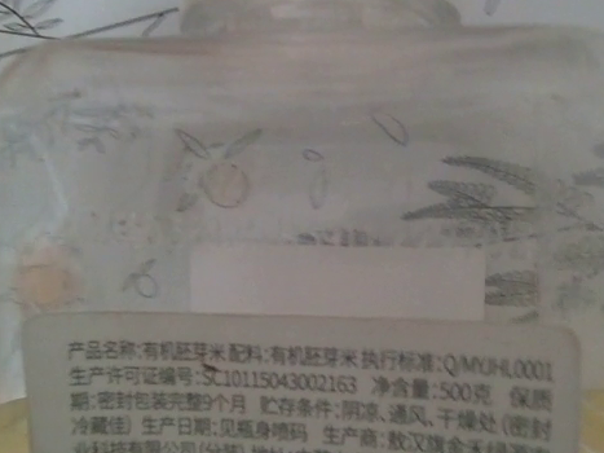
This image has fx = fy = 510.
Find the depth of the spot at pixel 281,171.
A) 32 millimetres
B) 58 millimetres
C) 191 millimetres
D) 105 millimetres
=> D
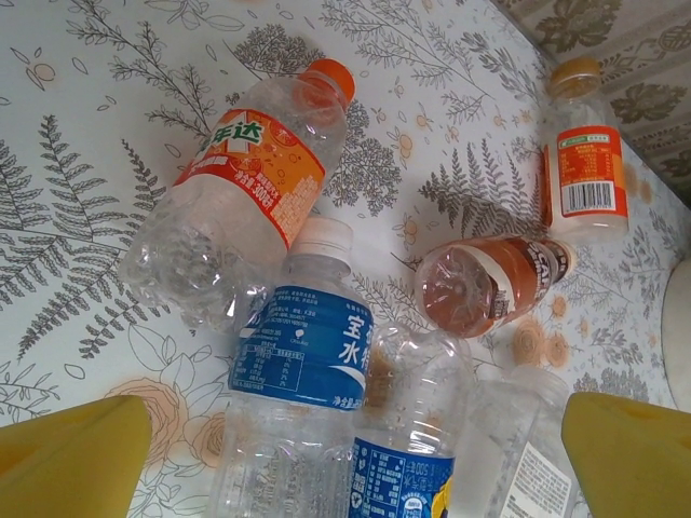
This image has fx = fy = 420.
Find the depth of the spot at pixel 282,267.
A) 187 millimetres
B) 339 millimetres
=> A
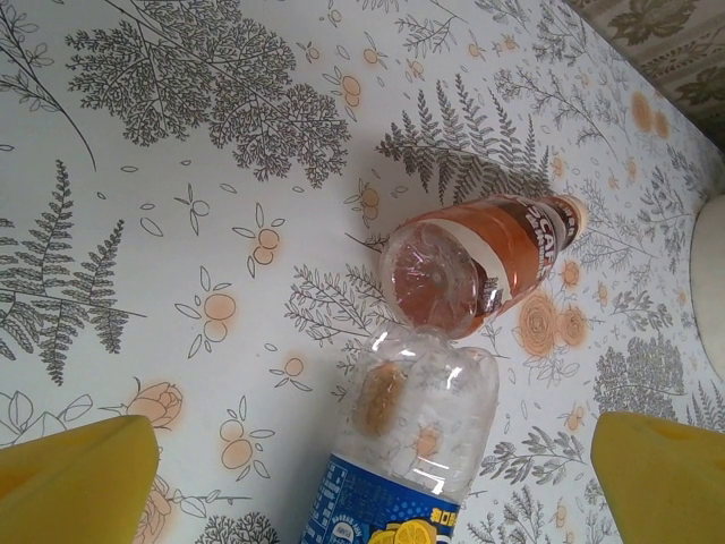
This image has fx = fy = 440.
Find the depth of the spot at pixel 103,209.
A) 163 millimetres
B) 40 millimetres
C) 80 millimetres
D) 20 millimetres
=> A
